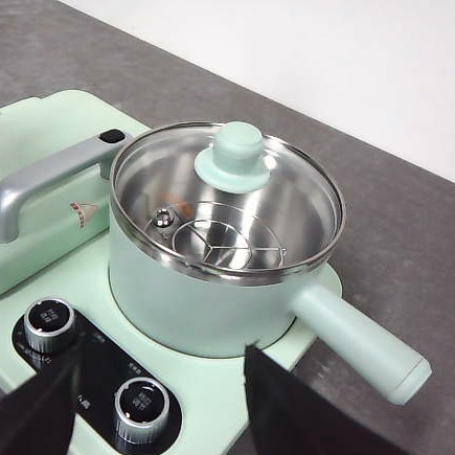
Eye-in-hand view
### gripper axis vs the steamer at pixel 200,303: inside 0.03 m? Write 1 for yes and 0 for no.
0

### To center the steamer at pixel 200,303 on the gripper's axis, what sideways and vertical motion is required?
2.3 cm to the right / 6.2 cm down.

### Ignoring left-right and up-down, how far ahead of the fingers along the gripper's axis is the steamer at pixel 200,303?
14.9 cm.

